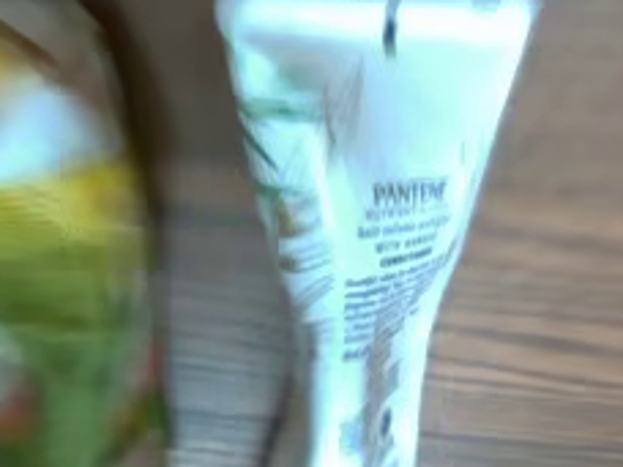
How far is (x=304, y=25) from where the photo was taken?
0.576 ft

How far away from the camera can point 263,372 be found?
0.25 metres

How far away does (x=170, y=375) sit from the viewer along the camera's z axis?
0.819ft

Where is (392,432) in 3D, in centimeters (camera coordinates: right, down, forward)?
(2.0, 5.1, 22.2)

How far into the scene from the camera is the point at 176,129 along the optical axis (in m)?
0.23

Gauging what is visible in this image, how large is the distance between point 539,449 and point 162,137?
0.461 feet

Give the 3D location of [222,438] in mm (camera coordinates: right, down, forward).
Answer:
(-26, 60, 257)

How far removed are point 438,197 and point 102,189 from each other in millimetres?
71

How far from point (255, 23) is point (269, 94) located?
0.045 ft

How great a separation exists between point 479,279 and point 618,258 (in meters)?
0.04

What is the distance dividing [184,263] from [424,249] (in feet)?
0.23

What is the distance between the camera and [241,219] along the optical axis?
0.23 metres

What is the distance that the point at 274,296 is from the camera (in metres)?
0.24

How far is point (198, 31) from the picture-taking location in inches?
8.52

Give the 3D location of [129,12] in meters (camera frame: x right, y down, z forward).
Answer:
(-0.043, -0.052, 0.215)

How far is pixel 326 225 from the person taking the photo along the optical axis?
0.18 metres

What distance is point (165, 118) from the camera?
22.4 centimetres
